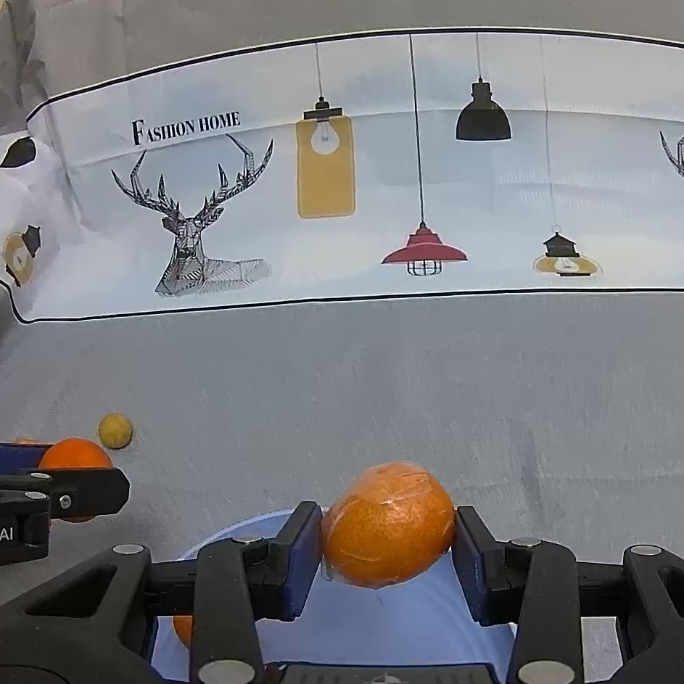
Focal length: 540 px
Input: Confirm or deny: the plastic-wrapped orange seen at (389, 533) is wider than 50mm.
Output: no
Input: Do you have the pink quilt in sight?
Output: no
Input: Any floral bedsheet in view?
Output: no
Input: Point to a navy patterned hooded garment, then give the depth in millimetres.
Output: No navy patterned hooded garment in view, so I can't say.
